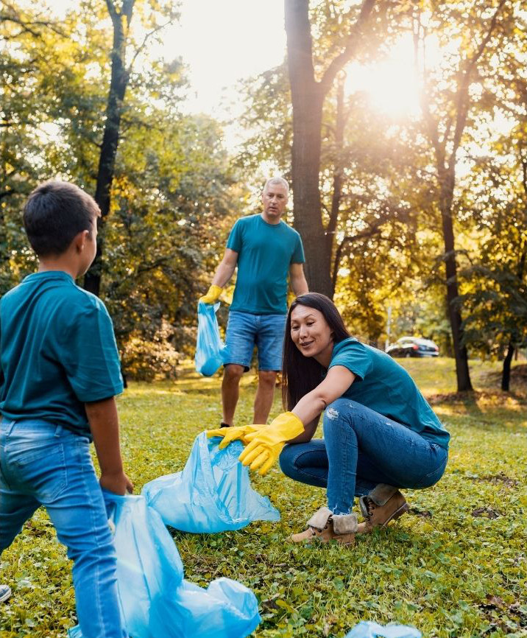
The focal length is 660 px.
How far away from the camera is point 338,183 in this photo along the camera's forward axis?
53.1ft

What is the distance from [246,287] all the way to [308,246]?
167 inches

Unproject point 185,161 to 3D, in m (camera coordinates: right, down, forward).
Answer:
(-1.97, -3.98, 16.66)

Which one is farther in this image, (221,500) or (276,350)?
(276,350)

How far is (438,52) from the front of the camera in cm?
1576

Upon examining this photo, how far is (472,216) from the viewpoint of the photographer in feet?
49.5

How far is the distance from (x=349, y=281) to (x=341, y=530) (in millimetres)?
15535

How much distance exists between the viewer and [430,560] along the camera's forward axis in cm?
315

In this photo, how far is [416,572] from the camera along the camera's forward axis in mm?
2943

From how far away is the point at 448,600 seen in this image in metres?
2.73

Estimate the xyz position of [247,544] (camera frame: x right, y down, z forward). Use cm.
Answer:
(-8, 114, 331)

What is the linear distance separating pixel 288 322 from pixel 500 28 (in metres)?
13.5

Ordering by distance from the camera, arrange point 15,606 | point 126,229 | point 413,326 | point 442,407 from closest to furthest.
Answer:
1. point 15,606
2. point 442,407
3. point 126,229
4. point 413,326

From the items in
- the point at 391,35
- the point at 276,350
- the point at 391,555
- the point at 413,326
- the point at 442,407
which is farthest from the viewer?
the point at 413,326

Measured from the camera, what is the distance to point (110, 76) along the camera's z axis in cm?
1559

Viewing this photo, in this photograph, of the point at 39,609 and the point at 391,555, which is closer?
the point at 39,609

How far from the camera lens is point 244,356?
5.11 meters

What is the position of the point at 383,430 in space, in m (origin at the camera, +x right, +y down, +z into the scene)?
(0.61, 0.56, 3.32)

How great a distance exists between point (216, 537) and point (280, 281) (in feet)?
8.08

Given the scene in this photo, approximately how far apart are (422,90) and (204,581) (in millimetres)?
15100

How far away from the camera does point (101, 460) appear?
205 centimetres

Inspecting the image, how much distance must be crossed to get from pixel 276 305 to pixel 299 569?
262cm

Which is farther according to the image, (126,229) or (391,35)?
(126,229)
